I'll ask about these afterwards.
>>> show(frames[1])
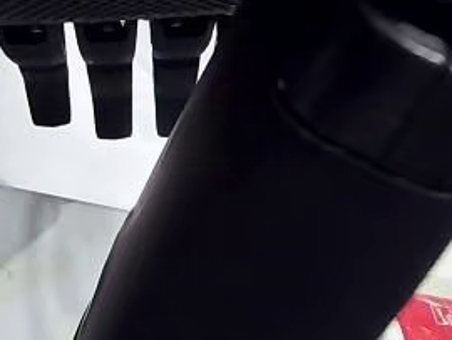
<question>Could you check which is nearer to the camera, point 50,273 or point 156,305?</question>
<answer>point 156,305</answer>
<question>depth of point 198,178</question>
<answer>approximately 0.058 meters</answer>
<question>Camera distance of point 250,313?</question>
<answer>approximately 0.062 meters</answer>
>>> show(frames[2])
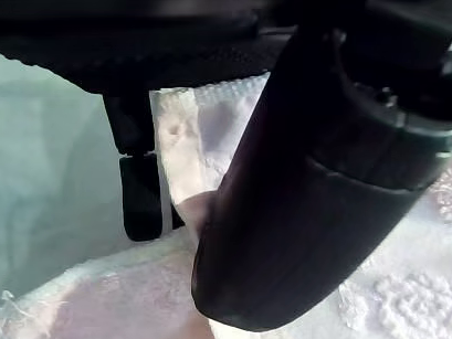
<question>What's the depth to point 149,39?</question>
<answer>approximately 0.061 meters</answer>
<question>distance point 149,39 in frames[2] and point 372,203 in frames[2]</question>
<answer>approximately 0.047 meters</answer>
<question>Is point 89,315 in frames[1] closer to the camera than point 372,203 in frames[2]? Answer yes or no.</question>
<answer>no</answer>
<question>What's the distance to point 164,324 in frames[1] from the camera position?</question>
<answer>approximately 0.066 meters</answer>
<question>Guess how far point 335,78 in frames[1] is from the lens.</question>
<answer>approximately 0.049 meters</answer>
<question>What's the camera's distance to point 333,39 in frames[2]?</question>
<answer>approximately 0.048 meters</answer>
